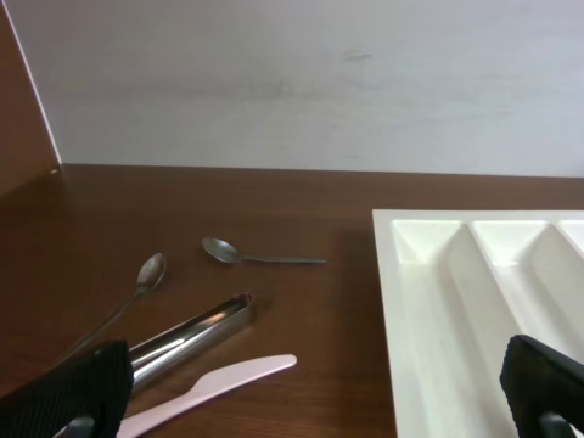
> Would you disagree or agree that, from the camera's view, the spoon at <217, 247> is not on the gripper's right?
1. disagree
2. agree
2. agree
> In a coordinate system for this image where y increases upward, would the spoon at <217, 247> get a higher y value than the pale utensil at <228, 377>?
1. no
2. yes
2. yes
